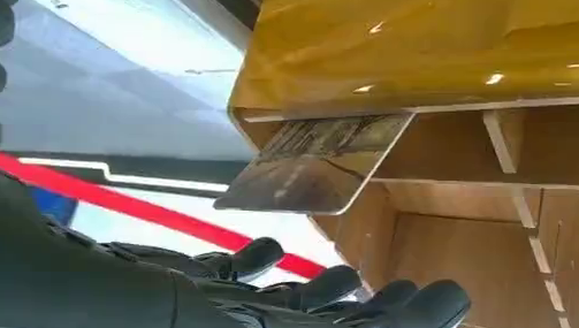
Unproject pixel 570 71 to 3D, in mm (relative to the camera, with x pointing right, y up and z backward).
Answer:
(63, 21, -106)

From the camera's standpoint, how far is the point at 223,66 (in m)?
0.247

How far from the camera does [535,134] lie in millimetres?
137

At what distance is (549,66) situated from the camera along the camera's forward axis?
110 millimetres

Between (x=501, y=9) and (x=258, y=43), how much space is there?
96 millimetres

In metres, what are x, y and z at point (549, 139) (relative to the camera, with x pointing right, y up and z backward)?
(0.074, 0.007, -0.134)

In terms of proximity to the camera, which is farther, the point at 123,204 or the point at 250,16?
the point at 123,204

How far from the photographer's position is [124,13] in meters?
0.220

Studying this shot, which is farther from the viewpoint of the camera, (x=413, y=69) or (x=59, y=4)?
(x=59, y=4)

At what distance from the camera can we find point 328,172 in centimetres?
13.4

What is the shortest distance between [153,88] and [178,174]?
1696 mm

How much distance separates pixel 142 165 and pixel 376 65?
4.810m

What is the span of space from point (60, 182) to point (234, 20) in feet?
2.283

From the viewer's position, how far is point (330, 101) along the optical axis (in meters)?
0.156

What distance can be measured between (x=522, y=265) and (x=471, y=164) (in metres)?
0.094

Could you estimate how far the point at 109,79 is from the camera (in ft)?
9.532

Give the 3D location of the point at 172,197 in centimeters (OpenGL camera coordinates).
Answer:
(-100.0, -28.9, -442.1)

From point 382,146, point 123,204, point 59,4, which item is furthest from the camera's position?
point 123,204

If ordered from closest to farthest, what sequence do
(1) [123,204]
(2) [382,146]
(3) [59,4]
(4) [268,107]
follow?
(2) [382,146] → (4) [268,107] → (3) [59,4] → (1) [123,204]

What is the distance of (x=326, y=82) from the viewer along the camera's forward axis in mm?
160

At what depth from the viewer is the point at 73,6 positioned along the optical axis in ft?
0.745
